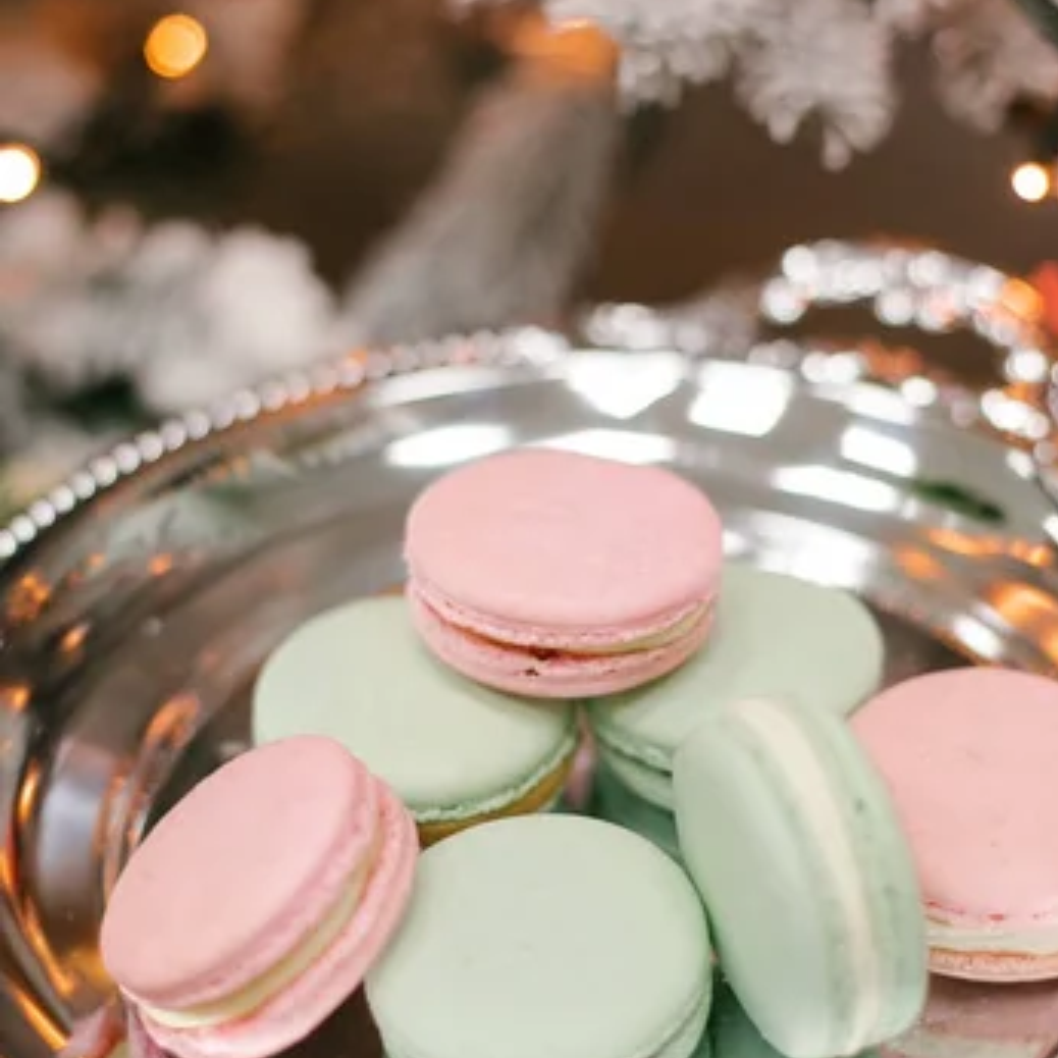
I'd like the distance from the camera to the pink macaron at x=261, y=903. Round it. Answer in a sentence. The pink macaron at x=261, y=903 has a depth from the camera of 35 centimeters.
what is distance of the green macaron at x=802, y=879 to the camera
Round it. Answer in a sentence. The green macaron at x=802, y=879 has a depth from the camera of 34 centimeters.
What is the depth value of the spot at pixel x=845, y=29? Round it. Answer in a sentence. The camera depth at the spot at pixel x=845, y=29 is 46 centimeters.
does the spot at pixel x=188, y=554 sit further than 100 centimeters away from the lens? No
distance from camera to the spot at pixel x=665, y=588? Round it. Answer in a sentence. The camera is separated from the spot at pixel x=665, y=588 by 39 centimeters.
